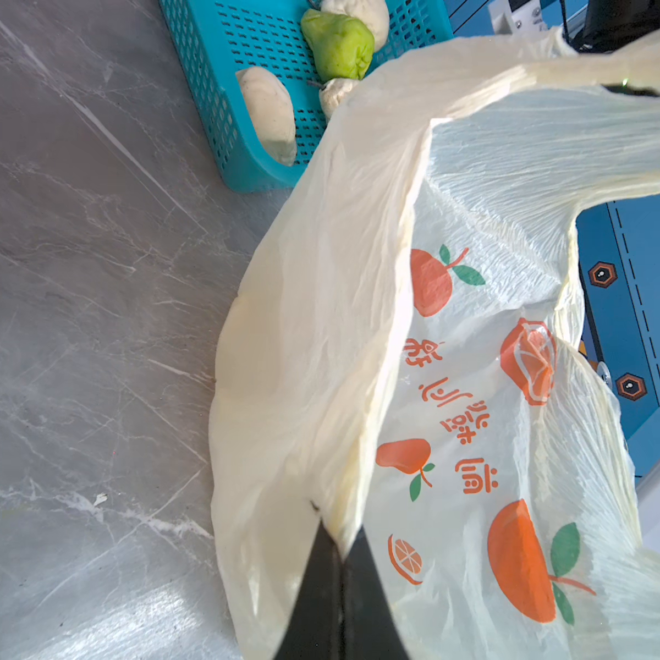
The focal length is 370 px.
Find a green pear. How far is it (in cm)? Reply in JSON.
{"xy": [337, 35], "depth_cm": 41.0}
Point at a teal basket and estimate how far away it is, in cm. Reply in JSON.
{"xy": [242, 33], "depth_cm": 39.4}
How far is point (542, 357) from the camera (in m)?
0.247
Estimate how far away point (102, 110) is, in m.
0.292
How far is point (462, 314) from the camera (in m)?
0.249
